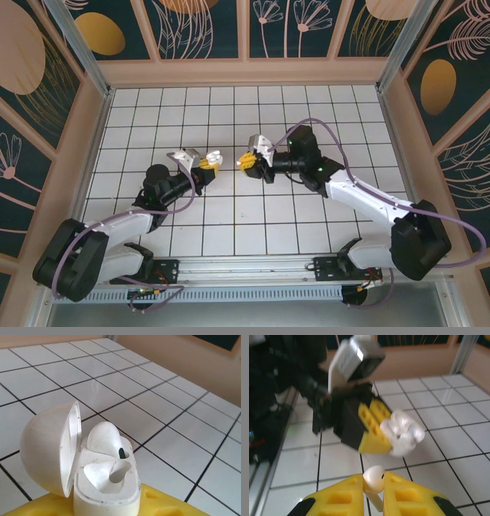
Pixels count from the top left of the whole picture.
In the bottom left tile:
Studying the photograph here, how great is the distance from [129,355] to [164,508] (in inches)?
28.18

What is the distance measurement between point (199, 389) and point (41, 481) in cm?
67.2

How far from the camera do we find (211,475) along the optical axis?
38.6 cm

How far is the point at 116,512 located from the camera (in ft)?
0.20

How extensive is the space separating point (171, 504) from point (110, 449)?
0.03 metres

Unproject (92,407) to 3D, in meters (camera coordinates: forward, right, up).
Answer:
(0.433, -0.054, 0.034)

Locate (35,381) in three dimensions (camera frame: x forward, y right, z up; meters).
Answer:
(0.443, -0.171, 0.088)

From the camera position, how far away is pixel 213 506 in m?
0.34

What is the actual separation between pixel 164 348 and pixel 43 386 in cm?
49.6

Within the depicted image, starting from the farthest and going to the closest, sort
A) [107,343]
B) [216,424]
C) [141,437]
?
[107,343]
[216,424]
[141,437]

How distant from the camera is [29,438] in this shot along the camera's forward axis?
0.213 ft

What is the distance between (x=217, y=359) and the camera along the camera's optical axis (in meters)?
0.71

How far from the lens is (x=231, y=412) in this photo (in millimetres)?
612

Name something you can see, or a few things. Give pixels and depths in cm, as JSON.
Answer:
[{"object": "seated earbud", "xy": [104, 439], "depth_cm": 8.5}, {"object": "charging case", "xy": [100, 492], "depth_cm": 6.9}]

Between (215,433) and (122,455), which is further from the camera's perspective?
(215,433)

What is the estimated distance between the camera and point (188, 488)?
346mm

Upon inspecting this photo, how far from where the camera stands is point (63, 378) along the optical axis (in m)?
0.49

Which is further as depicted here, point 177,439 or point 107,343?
point 107,343
